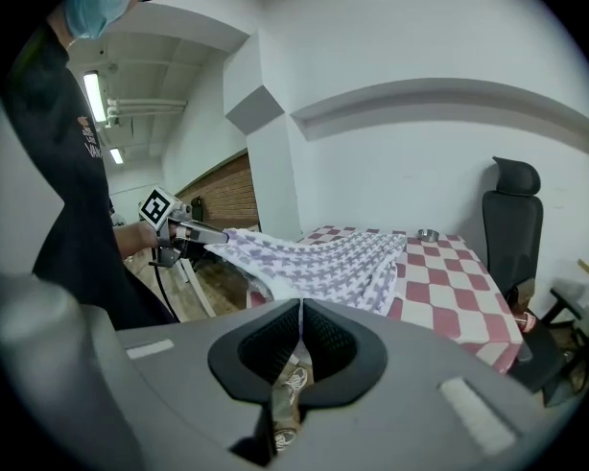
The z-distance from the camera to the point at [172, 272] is 2.23 m.
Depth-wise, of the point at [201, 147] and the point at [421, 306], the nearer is the point at [421, 306].
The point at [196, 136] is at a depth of 1.65 m.
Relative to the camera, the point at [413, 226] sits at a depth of 0.65 m.
